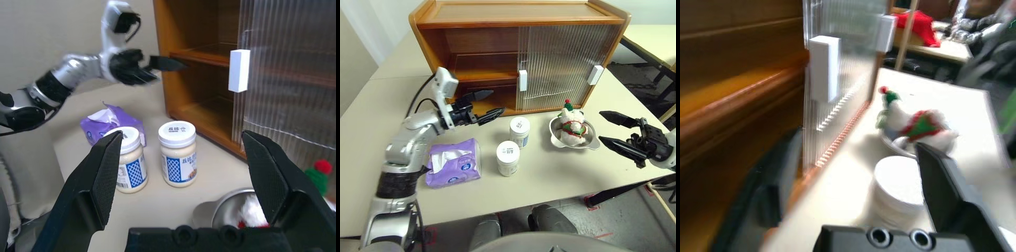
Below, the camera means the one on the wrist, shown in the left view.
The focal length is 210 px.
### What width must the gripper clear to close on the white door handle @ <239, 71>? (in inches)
Approximately 1 in.

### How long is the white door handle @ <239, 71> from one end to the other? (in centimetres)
Best guess, 6 cm.

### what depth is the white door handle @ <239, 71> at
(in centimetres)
Somewhere near 28 cm.

